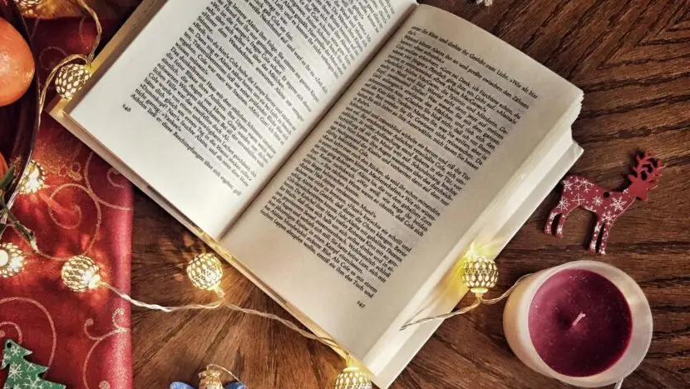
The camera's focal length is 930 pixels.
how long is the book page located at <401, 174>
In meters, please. approx. 0.192 m
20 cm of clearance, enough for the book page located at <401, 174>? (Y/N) Y
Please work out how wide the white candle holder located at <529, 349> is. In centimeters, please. approx. 8.3 cm
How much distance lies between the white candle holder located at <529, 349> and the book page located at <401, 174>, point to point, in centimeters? approx. 12.2 cm
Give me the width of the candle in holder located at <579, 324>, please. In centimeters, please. approx. 8.3 cm
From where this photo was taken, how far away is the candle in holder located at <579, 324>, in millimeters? approx. 527 mm
